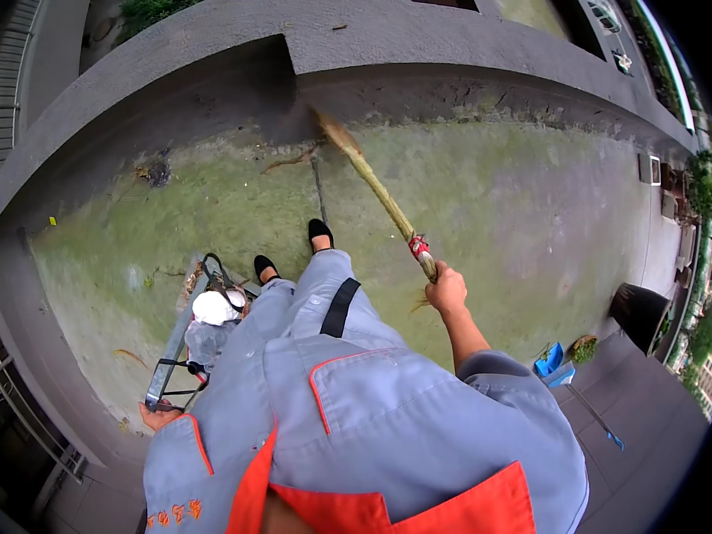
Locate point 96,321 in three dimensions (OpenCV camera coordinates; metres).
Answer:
(-1.640, 0.360, 1.132)

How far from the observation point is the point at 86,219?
0.957 metres

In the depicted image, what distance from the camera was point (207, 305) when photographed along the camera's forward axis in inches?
22.26

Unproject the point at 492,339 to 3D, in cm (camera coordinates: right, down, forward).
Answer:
(85.6, 43.7, 150.5)

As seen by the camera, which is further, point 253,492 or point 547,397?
point 547,397

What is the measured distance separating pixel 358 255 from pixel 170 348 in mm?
849

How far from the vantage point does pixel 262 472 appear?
130mm

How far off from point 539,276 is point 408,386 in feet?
5.213

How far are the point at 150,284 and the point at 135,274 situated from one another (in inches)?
4.51

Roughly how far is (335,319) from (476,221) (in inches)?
41.42

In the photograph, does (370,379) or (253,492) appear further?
(370,379)

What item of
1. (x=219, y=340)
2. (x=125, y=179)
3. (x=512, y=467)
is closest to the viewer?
(x=512, y=467)

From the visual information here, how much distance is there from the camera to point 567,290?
57.38 inches

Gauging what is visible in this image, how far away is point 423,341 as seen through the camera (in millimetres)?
1301

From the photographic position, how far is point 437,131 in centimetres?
105.2

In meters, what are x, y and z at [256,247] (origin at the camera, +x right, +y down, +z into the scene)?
(-0.433, -0.087, 1.135)

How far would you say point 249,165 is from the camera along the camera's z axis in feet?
3.355

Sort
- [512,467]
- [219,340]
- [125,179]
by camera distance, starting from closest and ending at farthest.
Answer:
[512,467], [219,340], [125,179]

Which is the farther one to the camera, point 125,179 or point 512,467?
point 125,179

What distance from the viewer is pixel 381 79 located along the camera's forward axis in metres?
0.765

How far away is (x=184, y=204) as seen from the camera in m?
1.035

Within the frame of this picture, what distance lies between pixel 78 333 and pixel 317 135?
6.899 feet

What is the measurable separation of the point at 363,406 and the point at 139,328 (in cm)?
158.3
